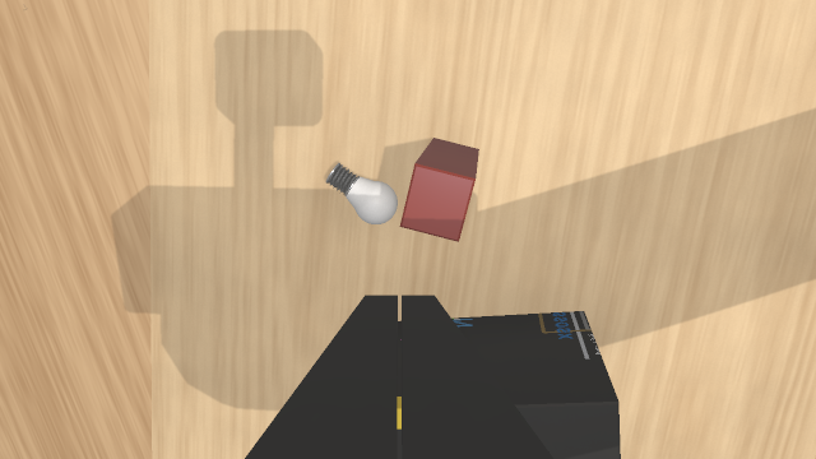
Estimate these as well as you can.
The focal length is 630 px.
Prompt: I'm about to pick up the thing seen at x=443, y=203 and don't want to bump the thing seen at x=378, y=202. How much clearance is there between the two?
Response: 0.5 inches

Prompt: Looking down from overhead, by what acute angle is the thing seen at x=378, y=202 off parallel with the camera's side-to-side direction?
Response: 34°

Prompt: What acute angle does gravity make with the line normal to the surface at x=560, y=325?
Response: 90°

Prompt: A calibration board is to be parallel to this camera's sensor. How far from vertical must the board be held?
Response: 74°

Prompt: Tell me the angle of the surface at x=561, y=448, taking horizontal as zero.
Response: 0°

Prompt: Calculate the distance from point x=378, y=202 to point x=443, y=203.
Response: 2.8 inches

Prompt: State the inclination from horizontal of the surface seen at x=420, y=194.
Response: 0°

